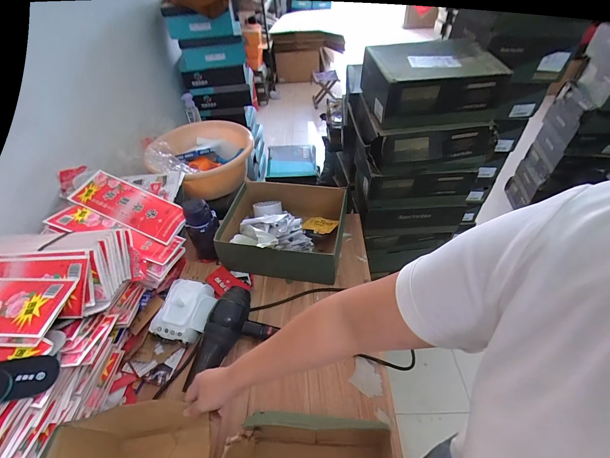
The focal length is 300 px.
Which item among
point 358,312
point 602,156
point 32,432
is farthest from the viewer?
point 602,156

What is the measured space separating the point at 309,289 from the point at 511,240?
0.62 meters

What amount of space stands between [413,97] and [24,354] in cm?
96.0

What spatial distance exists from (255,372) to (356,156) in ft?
2.70

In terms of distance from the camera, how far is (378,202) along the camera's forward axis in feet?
3.16

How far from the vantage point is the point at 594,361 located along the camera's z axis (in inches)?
6.71

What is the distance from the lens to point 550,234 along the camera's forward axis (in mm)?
199

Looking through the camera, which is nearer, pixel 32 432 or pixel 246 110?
pixel 32 432

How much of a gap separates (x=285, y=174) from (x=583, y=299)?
1.68 meters

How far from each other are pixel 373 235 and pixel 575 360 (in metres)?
0.90

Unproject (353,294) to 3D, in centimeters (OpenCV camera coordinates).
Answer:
(6.3, 8.6, 39.3)

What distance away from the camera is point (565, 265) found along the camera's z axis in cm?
18.9

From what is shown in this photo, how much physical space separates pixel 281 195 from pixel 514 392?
31.12 inches

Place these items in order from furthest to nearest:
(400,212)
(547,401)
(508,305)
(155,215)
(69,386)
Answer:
(400,212) → (155,215) → (69,386) → (508,305) → (547,401)

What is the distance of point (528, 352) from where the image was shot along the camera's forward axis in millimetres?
203

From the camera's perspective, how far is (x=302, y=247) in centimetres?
83.3

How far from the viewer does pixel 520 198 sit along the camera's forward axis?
1996mm

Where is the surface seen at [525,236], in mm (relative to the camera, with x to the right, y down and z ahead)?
(154, 5, 211)

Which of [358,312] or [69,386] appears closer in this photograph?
[358,312]

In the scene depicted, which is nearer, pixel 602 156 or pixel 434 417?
pixel 434 417

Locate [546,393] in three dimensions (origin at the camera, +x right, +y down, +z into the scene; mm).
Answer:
(151, 103, 189)

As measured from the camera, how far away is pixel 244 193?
0.94 m

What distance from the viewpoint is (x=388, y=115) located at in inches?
31.24
